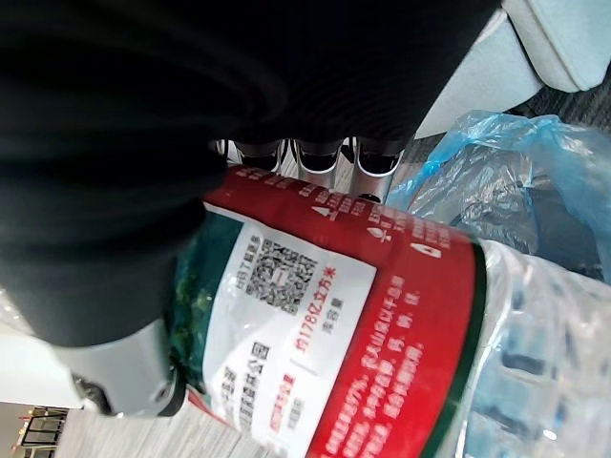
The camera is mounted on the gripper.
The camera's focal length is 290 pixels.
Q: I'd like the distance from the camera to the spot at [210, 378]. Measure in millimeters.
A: roughly 81mm
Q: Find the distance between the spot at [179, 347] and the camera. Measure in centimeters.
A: roughly 8.2cm
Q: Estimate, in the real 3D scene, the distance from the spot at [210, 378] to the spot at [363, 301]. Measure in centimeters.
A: roughly 4.8cm
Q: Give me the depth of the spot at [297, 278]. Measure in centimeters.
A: roughly 7.9cm
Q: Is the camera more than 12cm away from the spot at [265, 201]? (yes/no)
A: no
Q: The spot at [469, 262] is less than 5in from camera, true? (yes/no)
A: yes
